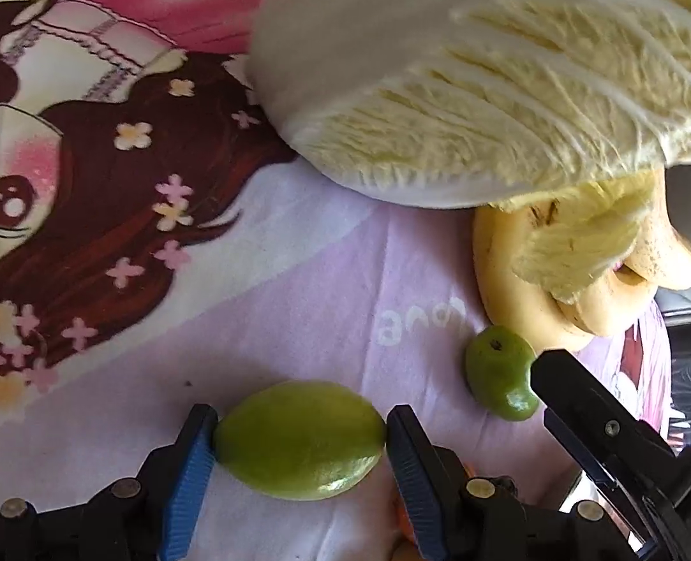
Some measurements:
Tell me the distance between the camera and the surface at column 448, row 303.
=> I'd say 18.0 centimetres.
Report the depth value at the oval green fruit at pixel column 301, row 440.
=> It's 10.0 centimetres away.
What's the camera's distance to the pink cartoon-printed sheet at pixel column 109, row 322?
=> It's about 10.5 centimetres away.
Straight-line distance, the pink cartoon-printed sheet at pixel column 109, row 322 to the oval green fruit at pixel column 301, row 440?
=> They're about 7.0 centimetres apart.
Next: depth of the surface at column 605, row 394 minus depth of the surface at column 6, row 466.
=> Looks like 3.1 centimetres.
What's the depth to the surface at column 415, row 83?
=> That's 8.6 centimetres.
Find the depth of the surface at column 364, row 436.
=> 10.8 centimetres from the camera.
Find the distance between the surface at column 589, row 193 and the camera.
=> 10.8 centimetres, roughly.
